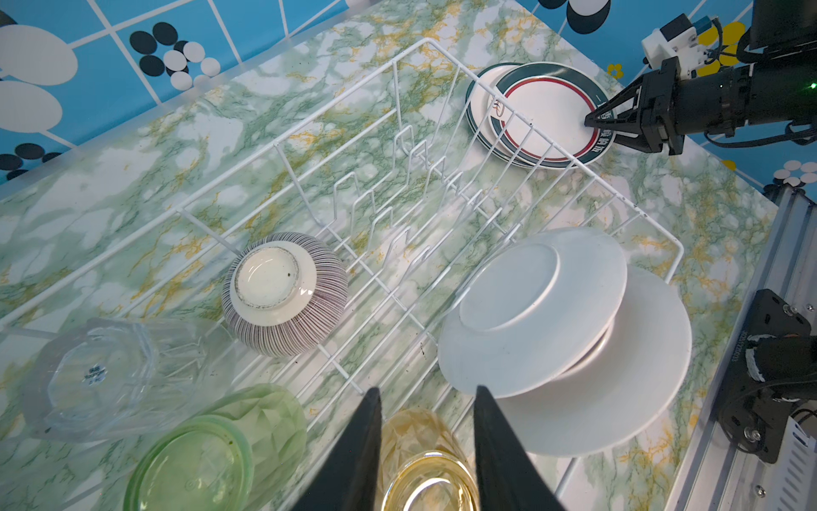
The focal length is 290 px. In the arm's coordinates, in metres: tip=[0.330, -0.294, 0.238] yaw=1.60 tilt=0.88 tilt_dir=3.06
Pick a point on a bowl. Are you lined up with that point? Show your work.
Bowl: pixel (285, 293)
Where the gripper would land if it went straight down: (394, 381)
Error right in the picture ≈ -0.095 m
Error up in the picture ≈ 0.064 m
Picture right, in the arm's axes = (cos(yaw), sin(yaw)) = (cos(1.60), sin(1.60)) = (-0.029, 1.000)
Picture up, in the arm's axes = (-sin(yaw), cos(yaw)) = (-1.000, -0.029)
Move = error right · picture right + error up · picture up = -0.095 · (-0.029, 1.000) + 0.064 · (-1.000, -0.029) = (-0.061, -0.097) m
Goal = tip + move = (0.330, -0.294) + (-0.061, -0.097) = (0.269, -0.391) m
Distance to move = √((-0.061)² + (-0.097)²) = 0.115 m
Lined up (within 0.02 m)? 0.115 ≥ 0.02, so no
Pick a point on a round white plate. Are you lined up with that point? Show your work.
Round white plate: pixel (534, 313)
Where the gripper would land if it went straight down: (394, 381)
Error right in the picture ≈ 0.092 m
Error up in the picture ≈ 0.044 m
Picture right, in the arm's axes = (cos(yaw), sin(yaw)) = (cos(1.60), sin(1.60)) = (-0.029, 1.000)
Picture up, in the arm's axes = (-sin(yaw), cos(yaw)) = (-1.000, -0.029)
Move = error right · picture right + error up · picture up = 0.092 · (-0.029, 1.000) + 0.044 · (-1.000, -0.029) = (-0.047, 0.091) m
Goal = tip + move = (0.330, -0.294) + (-0.047, 0.091) = (0.283, -0.203) m
Distance to move = √((-0.047)² + 0.091²) = 0.102 m
Lined up (within 0.02 m)? 0.102 ≥ 0.02, so no
